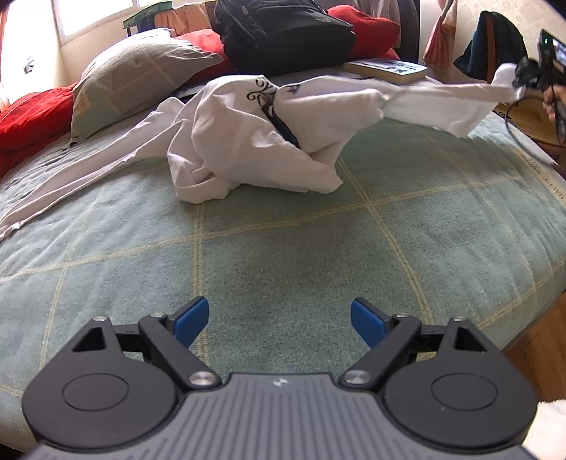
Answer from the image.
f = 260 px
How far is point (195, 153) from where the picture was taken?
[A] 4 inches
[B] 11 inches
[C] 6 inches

[B] 11 inches

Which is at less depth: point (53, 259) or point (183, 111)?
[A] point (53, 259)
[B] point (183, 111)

[A] point (53, 259)

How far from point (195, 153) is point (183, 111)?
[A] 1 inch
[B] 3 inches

[B] 3 inches

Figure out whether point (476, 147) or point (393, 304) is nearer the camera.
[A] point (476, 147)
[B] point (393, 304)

[B] point (393, 304)

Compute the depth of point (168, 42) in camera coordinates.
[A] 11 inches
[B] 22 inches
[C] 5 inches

[B] 22 inches

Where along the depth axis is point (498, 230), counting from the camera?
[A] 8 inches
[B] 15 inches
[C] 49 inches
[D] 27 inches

[A] 8 inches

